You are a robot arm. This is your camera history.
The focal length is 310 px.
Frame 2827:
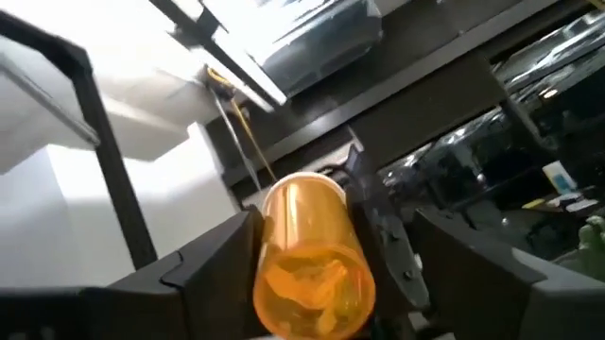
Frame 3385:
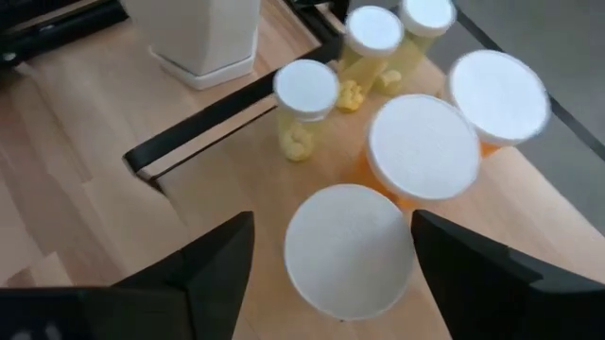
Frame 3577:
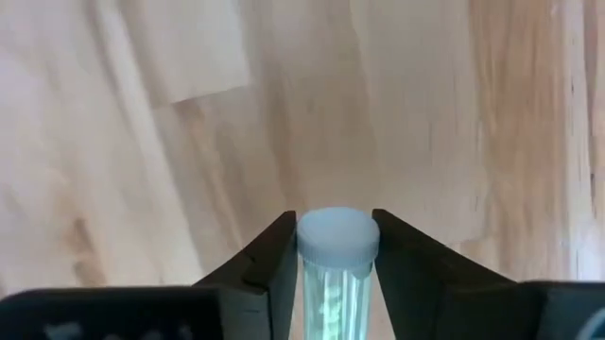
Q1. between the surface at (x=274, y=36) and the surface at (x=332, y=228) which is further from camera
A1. surface at (x=274, y=36)

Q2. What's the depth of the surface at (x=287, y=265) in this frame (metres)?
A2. 0.08

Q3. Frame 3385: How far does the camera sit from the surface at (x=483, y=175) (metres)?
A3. 0.19

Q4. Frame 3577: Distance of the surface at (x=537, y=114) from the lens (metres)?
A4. 0.13

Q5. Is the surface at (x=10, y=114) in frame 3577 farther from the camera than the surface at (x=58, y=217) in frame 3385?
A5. No

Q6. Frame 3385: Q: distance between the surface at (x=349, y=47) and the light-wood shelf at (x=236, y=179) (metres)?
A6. 0.09

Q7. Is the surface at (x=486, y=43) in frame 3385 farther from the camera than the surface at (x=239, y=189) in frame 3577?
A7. Yes

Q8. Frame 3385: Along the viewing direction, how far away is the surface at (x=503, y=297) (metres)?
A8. 0.06

